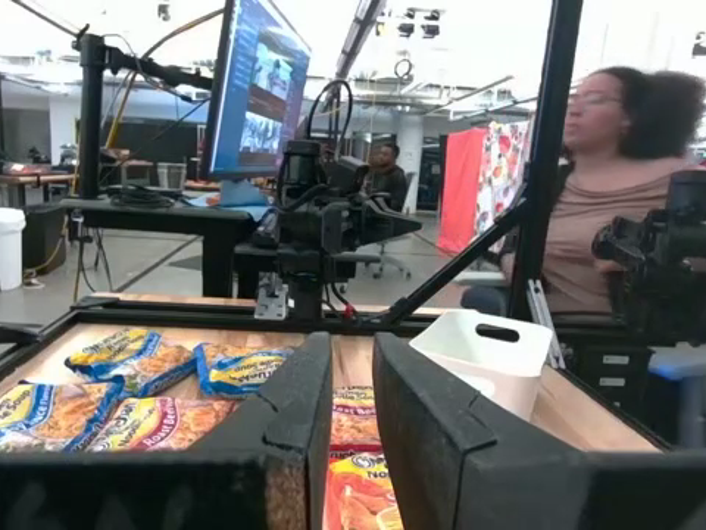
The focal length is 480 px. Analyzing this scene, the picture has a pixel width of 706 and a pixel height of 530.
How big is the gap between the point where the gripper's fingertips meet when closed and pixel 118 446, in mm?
349

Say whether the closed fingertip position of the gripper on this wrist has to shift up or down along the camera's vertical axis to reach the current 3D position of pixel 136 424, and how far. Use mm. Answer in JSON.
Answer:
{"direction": "down", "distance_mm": 121}

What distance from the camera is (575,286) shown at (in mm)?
883

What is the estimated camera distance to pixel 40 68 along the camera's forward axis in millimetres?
4428

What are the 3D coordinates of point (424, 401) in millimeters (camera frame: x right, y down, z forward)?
(11, 21, 73)

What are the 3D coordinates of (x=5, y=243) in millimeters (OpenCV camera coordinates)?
(-2645, -163, 3376)

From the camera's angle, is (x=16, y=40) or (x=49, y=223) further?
(x=16, y=40)

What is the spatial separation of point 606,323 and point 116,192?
3.756 ft

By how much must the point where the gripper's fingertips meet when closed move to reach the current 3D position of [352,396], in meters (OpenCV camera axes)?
(-0.002, 0.116, 0.385)

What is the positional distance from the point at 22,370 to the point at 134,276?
3.430 metres

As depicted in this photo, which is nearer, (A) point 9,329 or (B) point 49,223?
(A) point 9,329

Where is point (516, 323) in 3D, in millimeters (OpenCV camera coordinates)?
(215, 77, 653)

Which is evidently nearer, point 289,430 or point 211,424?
point 289,430

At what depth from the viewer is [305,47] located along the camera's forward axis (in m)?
1.441

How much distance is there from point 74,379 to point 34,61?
5.172 metres

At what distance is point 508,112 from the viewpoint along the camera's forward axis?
208.78 inches

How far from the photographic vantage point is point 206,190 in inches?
53.61

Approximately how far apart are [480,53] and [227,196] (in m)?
4.509

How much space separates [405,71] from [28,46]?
373.9 centimetres

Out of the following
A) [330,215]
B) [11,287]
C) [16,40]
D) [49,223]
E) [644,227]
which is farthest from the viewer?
[16,40]

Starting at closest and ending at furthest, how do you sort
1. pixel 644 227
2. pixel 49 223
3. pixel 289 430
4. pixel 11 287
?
pixel 289 430
pixel 644 227
pixel 11 287
pixel 49 223

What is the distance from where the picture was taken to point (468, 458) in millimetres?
59

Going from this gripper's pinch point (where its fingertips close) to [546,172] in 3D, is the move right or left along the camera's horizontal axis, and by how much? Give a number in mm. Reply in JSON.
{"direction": "right", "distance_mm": 300}

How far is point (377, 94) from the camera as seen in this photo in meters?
5.098

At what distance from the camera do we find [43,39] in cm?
438.1

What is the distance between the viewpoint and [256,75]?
1.114 meters

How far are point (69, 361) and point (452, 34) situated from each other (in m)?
5.135
